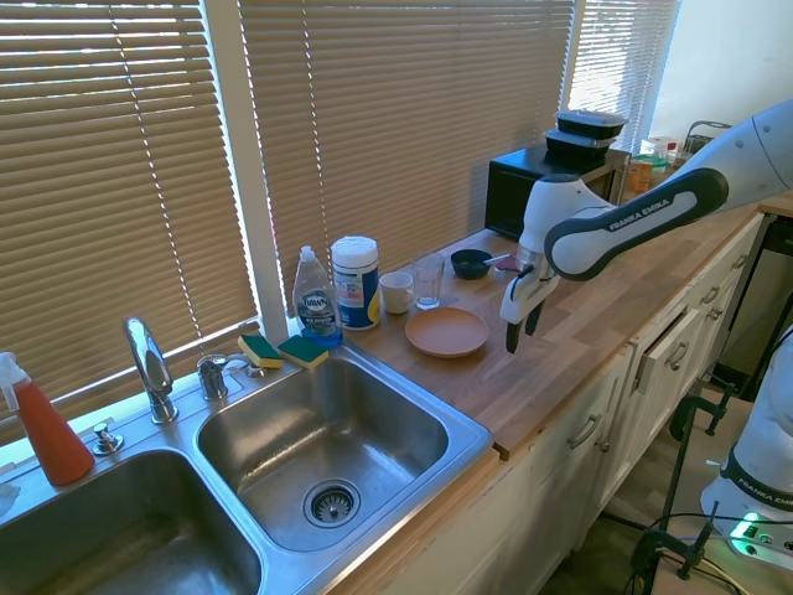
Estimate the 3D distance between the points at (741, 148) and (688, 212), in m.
0.10
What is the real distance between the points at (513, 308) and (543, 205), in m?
0.19
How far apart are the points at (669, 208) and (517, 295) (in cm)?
28.4
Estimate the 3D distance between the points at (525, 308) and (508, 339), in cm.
9.1
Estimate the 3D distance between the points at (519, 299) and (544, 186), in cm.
19.7
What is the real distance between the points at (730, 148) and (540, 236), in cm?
30.0
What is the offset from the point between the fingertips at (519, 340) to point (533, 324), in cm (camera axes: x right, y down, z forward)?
3.2, -3.3, 1.3
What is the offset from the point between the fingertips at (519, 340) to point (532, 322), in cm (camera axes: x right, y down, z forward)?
2.9, -3.5, 1.4
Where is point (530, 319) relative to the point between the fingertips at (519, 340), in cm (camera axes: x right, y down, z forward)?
2.6, -4.3, 1.2
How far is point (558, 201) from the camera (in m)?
0.83
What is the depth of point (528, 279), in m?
0.90
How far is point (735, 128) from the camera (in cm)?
66.8
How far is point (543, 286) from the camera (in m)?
0.96
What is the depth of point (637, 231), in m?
0.71
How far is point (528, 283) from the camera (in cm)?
89.1
